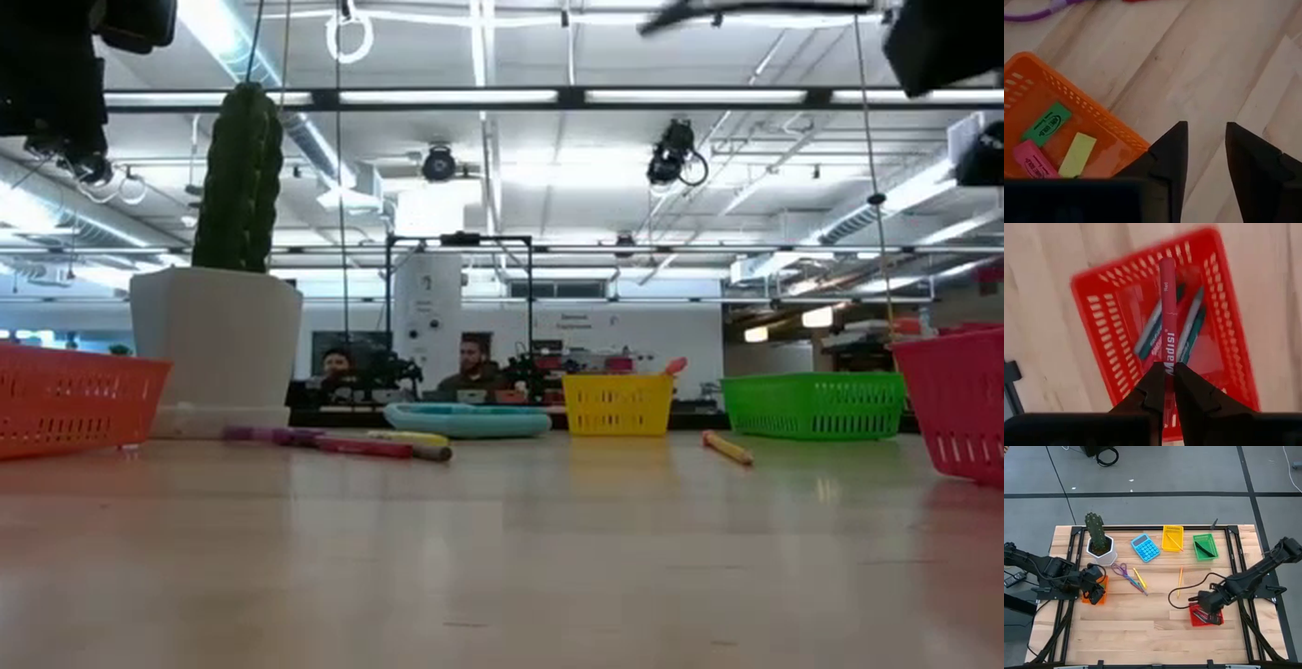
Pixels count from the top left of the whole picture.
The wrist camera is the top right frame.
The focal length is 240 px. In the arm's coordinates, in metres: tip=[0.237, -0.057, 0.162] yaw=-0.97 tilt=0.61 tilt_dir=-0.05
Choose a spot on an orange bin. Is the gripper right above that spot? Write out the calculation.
Orange bin: pixel (1018, 91)
Where the gripper would land: (1136, 128)
Gap right in the image ≈ -0.111 m
Gap up in the image ≈ 0.033 m
Image right, in the arm's axes = (cos(yaw), sin(yaw)) = (cos(-0.97), sin(-0.97)) = (0.565, -0.825)
Image up, in the arm's axes = (-sin(yaw), cos(yaw)) = (0.825, 0.565)
Move = gap right × image right + gap up × image up = -0.111 × (0.565, -0.825) + 0.033 × (0.825, 0.565) = (-0.035, 0.110) m
Goal = tip + move = (0.237, -0.057) + (-0.035, 0.110) = (0.202, 0.053) m
Length of the move = √((-0.035)² + 0.110²) = 0.115 m
Lined up (within 0.02 m)? 0.115 ≥ 0.02, so no
